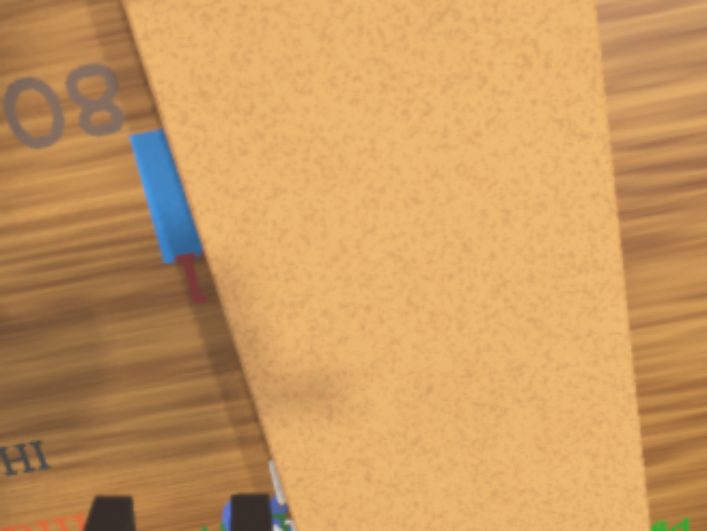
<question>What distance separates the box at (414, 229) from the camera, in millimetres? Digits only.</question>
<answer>153</answer>
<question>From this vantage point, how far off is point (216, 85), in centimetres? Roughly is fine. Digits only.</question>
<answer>14</answer>
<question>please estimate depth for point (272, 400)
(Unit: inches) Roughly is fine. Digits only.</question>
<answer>7</answer>
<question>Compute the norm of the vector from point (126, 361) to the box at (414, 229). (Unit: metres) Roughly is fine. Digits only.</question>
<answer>0.08</answer>
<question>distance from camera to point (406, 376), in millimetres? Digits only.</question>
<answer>168</answer>
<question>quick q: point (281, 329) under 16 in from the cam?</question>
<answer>yes</answer>
